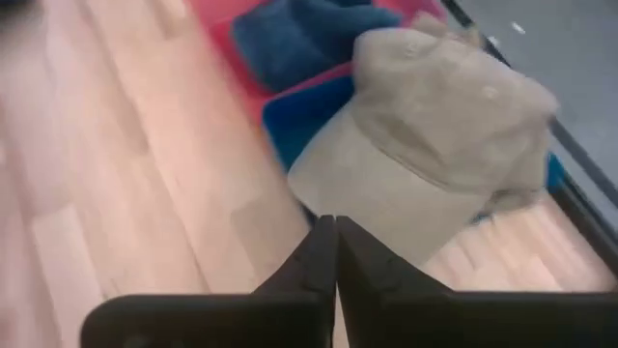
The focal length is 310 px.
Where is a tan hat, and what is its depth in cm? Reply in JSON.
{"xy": [430, 145], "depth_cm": 22.5}
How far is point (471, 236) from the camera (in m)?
0.34
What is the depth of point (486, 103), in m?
0.22
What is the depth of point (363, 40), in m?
0.27
